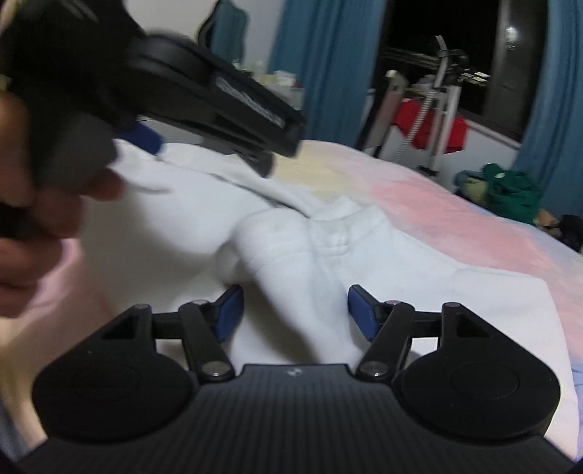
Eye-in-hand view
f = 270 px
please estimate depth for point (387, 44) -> 66.5 in
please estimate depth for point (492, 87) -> 50.5 in
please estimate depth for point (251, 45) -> 66.0 in
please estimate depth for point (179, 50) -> 3.5 in
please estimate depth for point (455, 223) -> 17.9 in
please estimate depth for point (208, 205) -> 11.0 in
